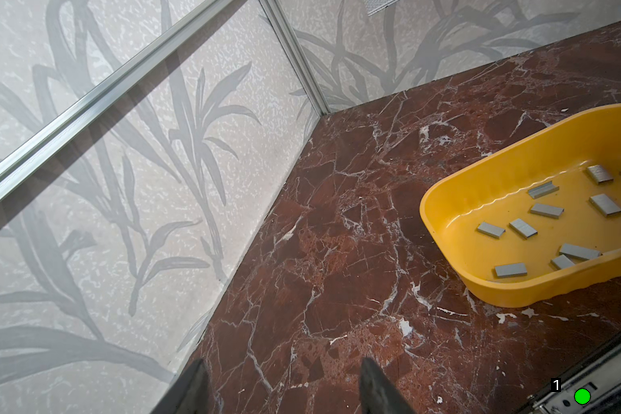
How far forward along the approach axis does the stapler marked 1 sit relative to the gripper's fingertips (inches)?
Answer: ~1.9 inches.
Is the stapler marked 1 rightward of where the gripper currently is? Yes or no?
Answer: Yes.
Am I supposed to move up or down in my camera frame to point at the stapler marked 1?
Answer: Down.
